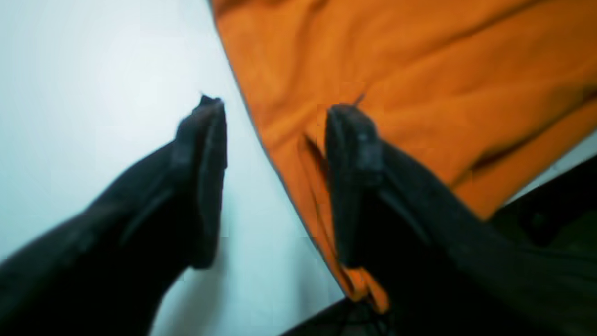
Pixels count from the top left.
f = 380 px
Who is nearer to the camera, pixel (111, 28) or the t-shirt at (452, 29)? Pixel (111, 28)
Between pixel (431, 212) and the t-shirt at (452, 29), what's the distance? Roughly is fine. 24 cm
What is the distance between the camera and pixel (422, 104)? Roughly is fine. 25 cm
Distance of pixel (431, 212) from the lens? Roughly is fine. 7 cm
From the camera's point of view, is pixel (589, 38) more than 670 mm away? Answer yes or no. No
